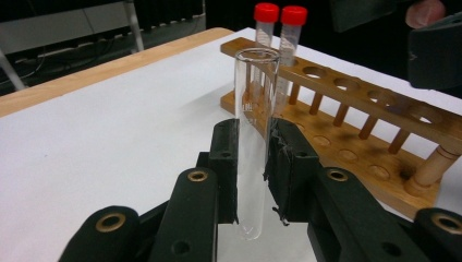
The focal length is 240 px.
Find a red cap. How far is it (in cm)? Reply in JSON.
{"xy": [265, 13], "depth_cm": 20.8}
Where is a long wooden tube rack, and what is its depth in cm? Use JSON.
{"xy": [400, 177], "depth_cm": 22.0}
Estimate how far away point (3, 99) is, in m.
0.35
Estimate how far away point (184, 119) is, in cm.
29.7
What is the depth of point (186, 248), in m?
0.05
